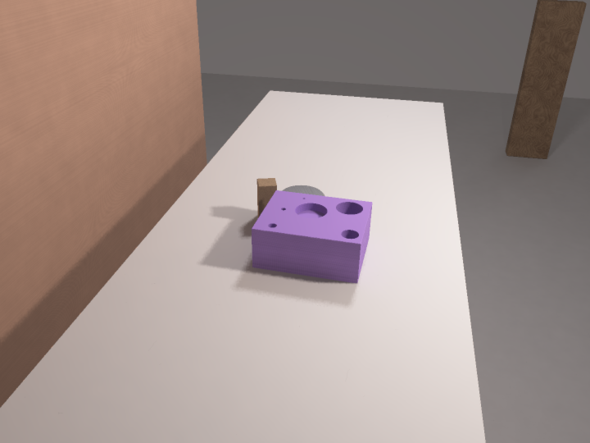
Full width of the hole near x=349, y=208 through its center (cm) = 4.4 cm
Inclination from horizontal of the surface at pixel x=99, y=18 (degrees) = 90 deg
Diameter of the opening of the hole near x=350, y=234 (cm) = 2.6 cm
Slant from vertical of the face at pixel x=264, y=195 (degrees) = 0 deg
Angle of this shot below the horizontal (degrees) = 29 deg
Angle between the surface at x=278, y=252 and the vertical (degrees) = 0 deg
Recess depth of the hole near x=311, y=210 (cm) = 1.3 cm
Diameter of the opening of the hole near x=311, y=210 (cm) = 5.2 cm
